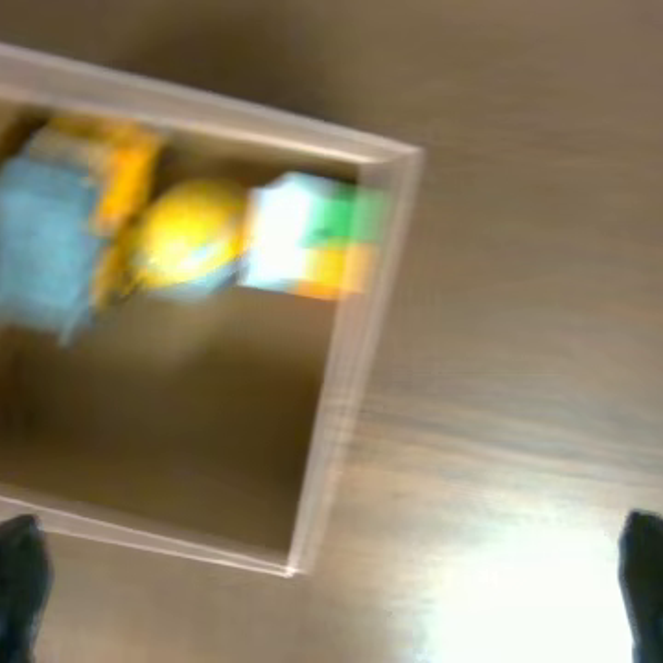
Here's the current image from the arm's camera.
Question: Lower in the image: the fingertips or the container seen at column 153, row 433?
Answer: The fingertips are lower in the image.

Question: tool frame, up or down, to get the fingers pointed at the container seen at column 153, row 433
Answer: You'd move down.

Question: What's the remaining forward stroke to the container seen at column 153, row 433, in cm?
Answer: Roughly 23.0 cm ahead of the tips.

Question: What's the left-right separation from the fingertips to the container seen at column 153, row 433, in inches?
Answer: 4.0 in left, more or less.

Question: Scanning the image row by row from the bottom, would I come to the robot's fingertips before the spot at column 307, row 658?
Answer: No.

